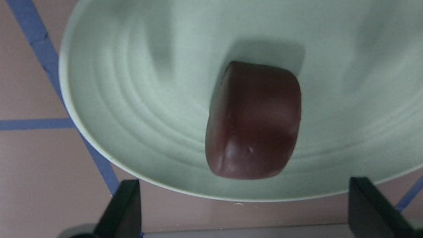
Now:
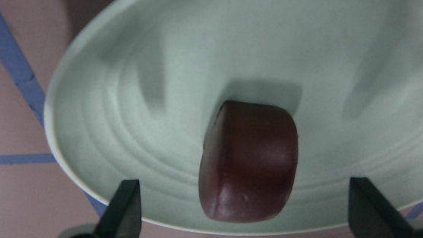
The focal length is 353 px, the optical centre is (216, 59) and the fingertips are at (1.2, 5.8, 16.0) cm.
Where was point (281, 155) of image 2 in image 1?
[285, 114]
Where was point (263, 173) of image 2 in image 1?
[267, 129]
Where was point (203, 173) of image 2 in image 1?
[210, 130]
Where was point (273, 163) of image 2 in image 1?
[278, 120]
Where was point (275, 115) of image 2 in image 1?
[279, 75]
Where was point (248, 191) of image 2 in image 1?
[253, 143]
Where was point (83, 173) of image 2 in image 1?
[95, 131]
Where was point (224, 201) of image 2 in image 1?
[230, 154]
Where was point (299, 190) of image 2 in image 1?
[301, 158]
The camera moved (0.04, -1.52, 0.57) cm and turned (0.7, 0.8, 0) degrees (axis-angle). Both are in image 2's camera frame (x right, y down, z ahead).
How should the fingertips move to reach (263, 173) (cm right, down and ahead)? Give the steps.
Same point in image 1: (267, 129)
Lens distortion: small
With the camera's turn undone = (267, 129) rotated by (-0.7, -0.8, 0) degrees = (262, 133)
Shift in y = 133 − 173 = -40 px
Pixels from centre = 133 − 59 = 74 px
Depth = (focal length × move down − pixels from centre × move ahead) ÷ shift = (353 × (-1.52) − 74 × 0.57) ÷ (-40) = (-536.56 − 42.18) ÷ (-40) = -578.74 ÷ (-40) = 14.5 cm
Right of the camera = (x − centre x) × depth ÷ focal length = (263 − 216) × 14.5 ÷ 353 = 1.9 cm
Down from the camera = (y − centre y) × depth ÷ focal length = (173 − 59) × 14.5 ÷ 353 = 4.7 cm
Offset = (right, down, depth) − fingertips = (1.9, 4.7, 14.5) − (1.2, 5.8, 16.0) = (0.7, -1.1, -1.5) cm
Between the fingers? maybe
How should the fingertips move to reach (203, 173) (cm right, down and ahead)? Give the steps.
Same point in image 1: (210, 130)
Lens distortion: small
With the camera's turn undone = (210, 130) rotated by (-0.7, -0.8, 0) degrees = (205, 135)
Shift in y = 135 − 173 = -38 px
Pixels from centre = 135 − 59 = 76 px
Depth = (focal length × move down − pixels from centre × move ahead) ÷ shift = (353 × (-1.52) − 76 × 0.57) ÷ (-38) = (-536.56 − 43.32) ÷ (-38) = -579.88 ÷ (-38) = 15.3 cm
Right of the camera = (x − centre x) × depth ÷ focal length = (203 − 216) × 15.3 ÷ 353 = -0.6 cm
Down from the camera = (y − centre y) × depth ÷ focal length = (173 − 59) × 15.3 ÷ 353 = 4.9 cm
Offset = (right, down, depth) − fingertips = (-0.6, 4.9, 15.3) − (1.2, 5.8, 16.0) = (-1.8, -0.9, -0.7) cm
Between the fingers? yes
